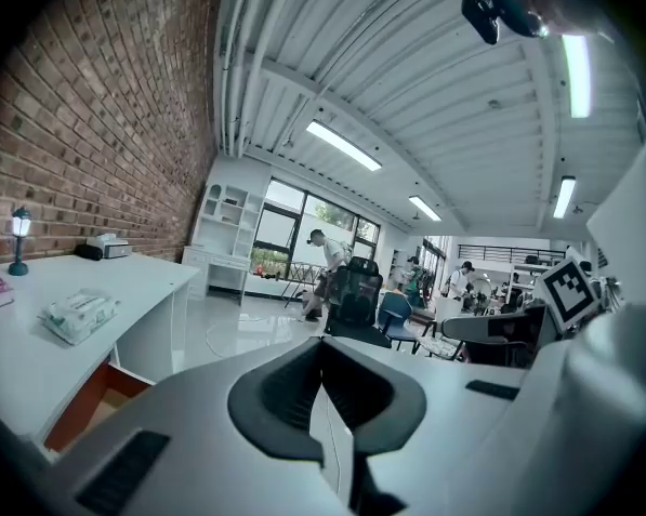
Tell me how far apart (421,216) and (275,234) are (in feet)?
12.443

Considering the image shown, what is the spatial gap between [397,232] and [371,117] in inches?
130.20

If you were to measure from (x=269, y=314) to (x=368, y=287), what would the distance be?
5.206 ft

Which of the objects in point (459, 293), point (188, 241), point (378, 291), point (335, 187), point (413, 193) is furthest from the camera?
point (335, 187)

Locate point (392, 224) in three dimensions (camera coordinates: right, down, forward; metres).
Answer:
(1.961, -0.950, 4.424)

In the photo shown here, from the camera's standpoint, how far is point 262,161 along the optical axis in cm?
284.0

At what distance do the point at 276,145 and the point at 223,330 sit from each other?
10.097ft

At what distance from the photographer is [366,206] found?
409.1cm

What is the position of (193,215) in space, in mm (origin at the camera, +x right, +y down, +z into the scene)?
(-2114, -693, 2215)

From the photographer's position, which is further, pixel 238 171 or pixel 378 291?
pixel 238 171

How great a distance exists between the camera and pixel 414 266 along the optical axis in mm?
3945

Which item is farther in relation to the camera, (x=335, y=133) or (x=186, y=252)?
(x=186, y=252)

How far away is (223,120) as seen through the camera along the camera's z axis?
155.7 centimetres

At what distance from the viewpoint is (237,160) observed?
258.8 cm

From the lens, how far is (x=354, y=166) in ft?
9.185

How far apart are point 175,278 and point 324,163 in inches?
123.08

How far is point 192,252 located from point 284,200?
84.31 inches

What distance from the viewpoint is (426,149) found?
1910 mm

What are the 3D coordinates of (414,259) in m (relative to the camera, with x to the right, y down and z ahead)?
(2.375, 0.028, 3.948)

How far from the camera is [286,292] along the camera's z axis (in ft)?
10.962

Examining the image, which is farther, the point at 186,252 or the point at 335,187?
the point at 335,187

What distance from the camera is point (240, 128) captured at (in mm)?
1727

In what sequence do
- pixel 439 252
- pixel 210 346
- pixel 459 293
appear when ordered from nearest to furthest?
1. pixel 210 346
2. pixel 459 293
3. pixel 439 252
